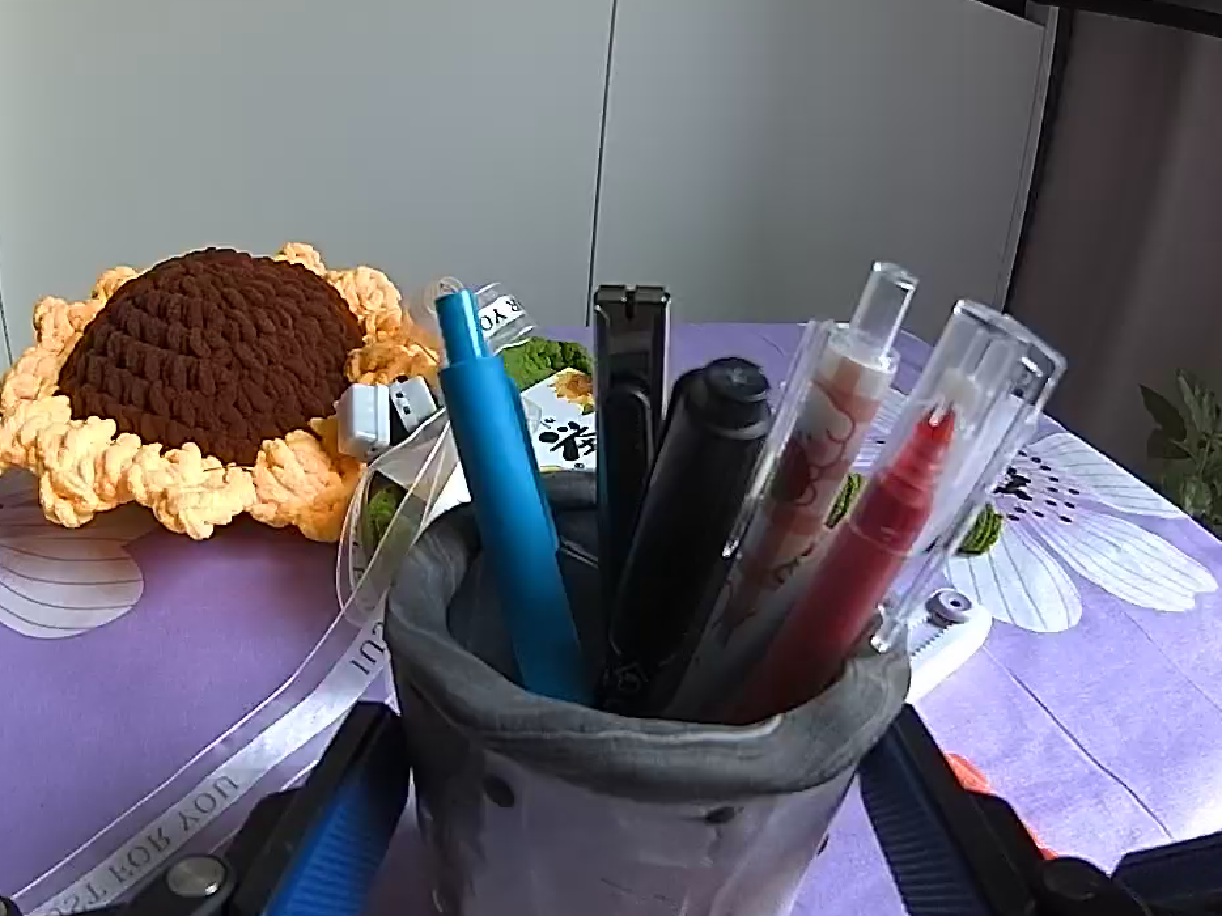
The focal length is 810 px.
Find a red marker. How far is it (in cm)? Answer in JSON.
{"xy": [857, 560], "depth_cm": 9.3}
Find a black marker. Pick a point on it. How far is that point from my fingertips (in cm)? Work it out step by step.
Where the fingertips would meet: at (642, 720), depth ≈ 13.1 cm
Black marker: at (694, 508), depth ≈ 9.6 cm
Ahead = object depth - fingertip depth = 9.6 - 13.1 = -3.5 cm
Right of the fingertips ≈ 0.6 cm
Down from the fingertips ≈ -3.5 cm
Total distance = √(ahead² + right² + down²) = √((-3.5)² + 0.6² + (-3.5)²) = 5.0 cm
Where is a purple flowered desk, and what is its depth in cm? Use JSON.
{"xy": [118, 678], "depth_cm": 20.2}
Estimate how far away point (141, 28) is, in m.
0.42
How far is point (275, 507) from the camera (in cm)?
25.0
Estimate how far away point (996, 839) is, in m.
0.08
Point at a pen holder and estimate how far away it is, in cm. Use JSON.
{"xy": [628, 861], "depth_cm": 8.9}
